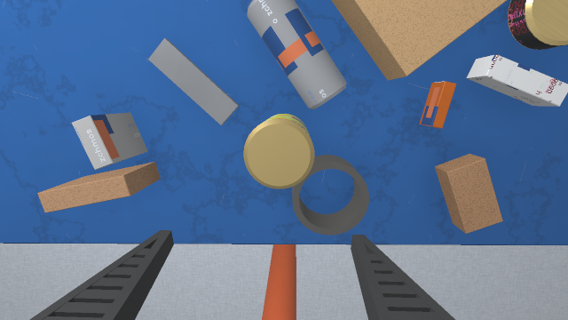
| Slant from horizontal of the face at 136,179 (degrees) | 90 deg |
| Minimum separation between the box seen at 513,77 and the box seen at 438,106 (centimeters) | 2.9 centimeters |
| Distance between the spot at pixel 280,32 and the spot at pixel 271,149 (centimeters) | 13.5 centimeters |
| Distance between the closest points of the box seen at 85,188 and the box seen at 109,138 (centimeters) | 1.2 centimeters |
